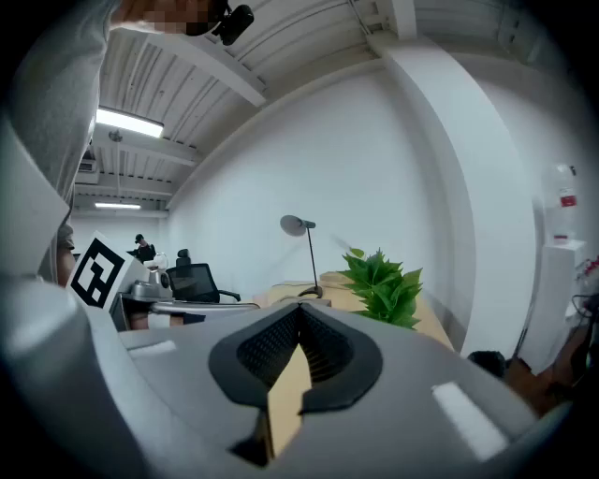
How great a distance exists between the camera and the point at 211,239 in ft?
5.926

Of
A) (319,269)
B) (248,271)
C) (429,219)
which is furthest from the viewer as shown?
(248,271)

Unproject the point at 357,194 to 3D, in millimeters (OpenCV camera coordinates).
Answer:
(387, -294, 904)

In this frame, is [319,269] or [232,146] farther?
[232,146]

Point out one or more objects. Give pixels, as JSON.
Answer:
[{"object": "plant", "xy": [384, 285]}]

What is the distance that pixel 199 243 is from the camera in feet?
6.625

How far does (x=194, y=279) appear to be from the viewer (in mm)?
1146

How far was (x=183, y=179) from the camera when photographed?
2.248 meters

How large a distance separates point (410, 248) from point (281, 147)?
1.326 metres

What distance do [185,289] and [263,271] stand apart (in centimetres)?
75.3

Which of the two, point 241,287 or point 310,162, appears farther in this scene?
point 241,287

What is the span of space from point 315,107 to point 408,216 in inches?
47.01

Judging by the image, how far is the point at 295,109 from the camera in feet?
3.585

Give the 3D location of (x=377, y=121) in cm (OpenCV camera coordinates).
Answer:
(56.7, -85.2, 78.4)

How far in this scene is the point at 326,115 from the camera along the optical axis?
0.961 metres

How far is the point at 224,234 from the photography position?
164.4 cm

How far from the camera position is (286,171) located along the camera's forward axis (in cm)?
116.2

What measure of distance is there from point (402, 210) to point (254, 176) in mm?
1351
